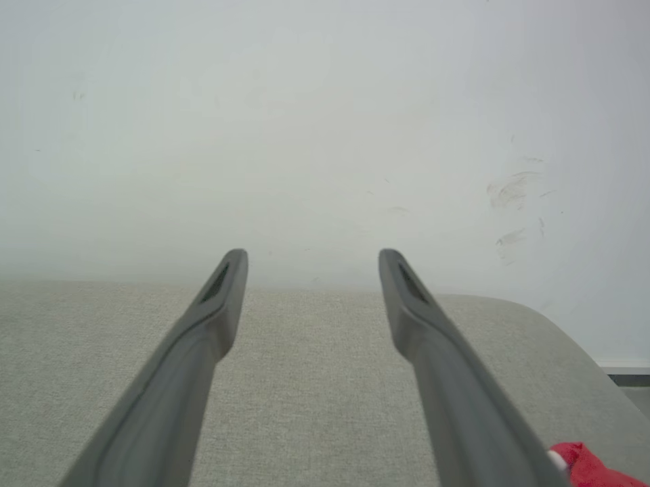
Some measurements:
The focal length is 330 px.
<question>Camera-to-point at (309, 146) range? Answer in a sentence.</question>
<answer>Relative to the camera, the point at (309, 146) sits at a depth of 55.1 cm.</answer>
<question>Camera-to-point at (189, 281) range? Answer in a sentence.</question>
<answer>Relative to the camera, the point at (189, 281) sits at a depth of 65.7 cm.</answer>
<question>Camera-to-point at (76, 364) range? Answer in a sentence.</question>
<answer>Relative to the camera, the point at (76, 364) sits at a depth of 31.7 cm.</answer>
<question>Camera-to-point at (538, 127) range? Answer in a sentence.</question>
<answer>Relative to the camera, the point at (538, 127) sits at a depth of 53.8 cm.</answer>
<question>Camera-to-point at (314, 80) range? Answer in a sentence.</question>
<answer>Relative to the camera, the point at (314, 80) sits at a depth of 50.9 cm.</answer>
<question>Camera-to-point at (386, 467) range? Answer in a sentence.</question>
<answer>Relative to the camera, the point at (386, 467) sits at a depth of 25.2 cm.</answer>
